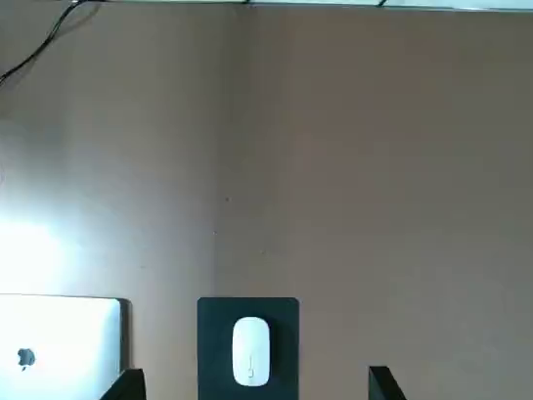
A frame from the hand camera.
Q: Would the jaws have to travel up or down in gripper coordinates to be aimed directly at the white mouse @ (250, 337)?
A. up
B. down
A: B
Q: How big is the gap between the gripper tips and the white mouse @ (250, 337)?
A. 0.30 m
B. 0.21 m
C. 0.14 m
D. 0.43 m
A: D
